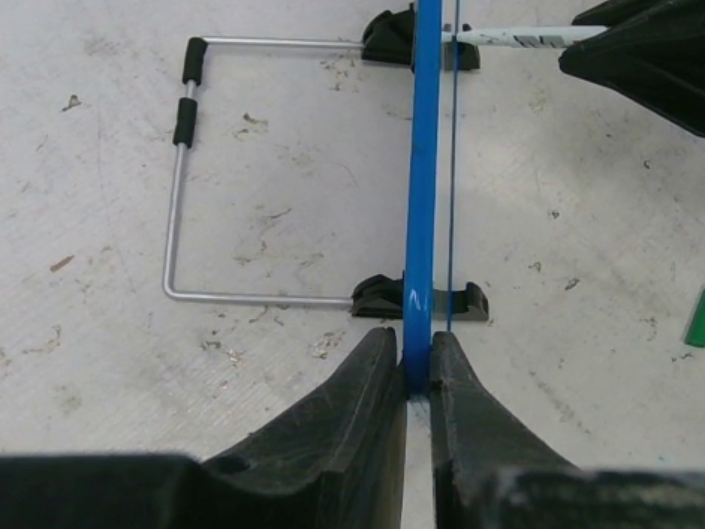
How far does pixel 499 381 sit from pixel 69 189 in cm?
25.1

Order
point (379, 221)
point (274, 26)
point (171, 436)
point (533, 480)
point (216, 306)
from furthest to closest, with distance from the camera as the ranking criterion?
1. point (274, 26)
2. point (379, 221)
3. point (216, 306)
4. point (171, 436)
5. point (533, 480)

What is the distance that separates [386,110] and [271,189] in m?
0.087

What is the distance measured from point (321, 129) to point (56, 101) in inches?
5.66

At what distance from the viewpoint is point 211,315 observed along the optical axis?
347 millimetres

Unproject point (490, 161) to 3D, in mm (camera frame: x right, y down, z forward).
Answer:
(85, -63, 391)

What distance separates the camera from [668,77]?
0.274m

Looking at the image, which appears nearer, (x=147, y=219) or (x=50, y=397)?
(x=50, y=397)

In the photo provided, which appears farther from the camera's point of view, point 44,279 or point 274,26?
point 274,26

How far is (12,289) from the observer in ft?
1.126

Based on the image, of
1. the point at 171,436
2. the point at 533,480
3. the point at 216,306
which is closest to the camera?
the point at 533,480

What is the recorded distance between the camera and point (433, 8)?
0.478 feet

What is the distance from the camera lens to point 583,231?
38.1 cm

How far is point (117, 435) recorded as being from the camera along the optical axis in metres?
0.326

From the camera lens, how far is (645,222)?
15.25 inches

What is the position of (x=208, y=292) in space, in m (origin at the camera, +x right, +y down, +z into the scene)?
(-0.074, 0.015, 0.351)

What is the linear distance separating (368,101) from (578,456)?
0.784 ft

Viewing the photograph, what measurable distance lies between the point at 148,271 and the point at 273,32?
6.46 inches

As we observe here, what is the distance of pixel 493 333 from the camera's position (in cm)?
35.7

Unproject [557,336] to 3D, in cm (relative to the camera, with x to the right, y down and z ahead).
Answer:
(11.8, 4.1, 36.0)

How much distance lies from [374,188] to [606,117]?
0.542 ft

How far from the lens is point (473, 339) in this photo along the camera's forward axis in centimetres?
35.6

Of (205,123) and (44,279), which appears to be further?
(205,123)
